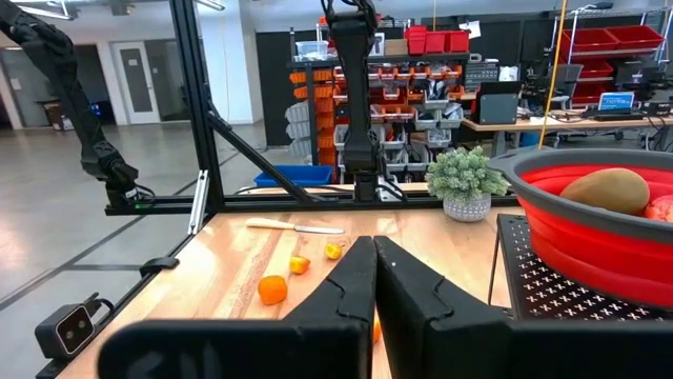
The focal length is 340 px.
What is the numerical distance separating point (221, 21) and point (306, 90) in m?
3.002

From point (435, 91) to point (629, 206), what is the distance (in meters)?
2.082

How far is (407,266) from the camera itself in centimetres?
8.1

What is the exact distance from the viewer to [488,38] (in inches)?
173.71

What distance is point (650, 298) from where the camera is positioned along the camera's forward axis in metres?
0.234

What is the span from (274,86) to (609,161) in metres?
4.475

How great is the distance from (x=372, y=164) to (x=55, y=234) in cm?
312.3

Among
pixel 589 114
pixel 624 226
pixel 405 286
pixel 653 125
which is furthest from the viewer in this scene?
pixel 589 114

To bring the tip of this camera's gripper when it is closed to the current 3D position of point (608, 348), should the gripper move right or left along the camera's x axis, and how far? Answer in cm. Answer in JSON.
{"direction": "right", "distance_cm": 1.7}

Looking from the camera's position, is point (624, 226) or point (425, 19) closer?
point (624, 226)

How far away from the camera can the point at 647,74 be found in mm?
3653

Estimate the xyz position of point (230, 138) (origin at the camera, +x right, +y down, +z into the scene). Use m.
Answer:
(-0.238, -0.116, 0.751)

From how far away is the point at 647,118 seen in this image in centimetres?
215.6

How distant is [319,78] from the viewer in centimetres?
253.7

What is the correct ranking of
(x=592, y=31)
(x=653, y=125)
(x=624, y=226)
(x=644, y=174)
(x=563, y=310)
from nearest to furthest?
(x=624, y=226) < (x=563, y=310) < (x=644, y=174) < (x=653, y=125) < (x=592, y=31)

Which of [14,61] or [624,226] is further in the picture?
[14,61]

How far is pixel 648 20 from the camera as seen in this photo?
13.808ft

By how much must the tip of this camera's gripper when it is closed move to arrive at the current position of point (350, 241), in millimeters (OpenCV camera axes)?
(13, 78, 541)

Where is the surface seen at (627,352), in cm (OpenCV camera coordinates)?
(3.0, 1.7, 3.4)

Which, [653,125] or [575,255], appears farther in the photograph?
[653,125]

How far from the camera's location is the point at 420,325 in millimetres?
61

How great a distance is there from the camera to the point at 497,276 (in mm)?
513

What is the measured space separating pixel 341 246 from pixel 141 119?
18.351ft

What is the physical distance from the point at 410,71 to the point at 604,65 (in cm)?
335.2

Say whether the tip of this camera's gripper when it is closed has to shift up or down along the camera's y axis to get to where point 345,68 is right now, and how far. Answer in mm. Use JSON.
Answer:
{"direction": "up", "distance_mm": 261}

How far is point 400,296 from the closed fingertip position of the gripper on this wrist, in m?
0.037

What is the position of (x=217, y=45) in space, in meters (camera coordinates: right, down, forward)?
(-1.760, -2.105, 4.912)
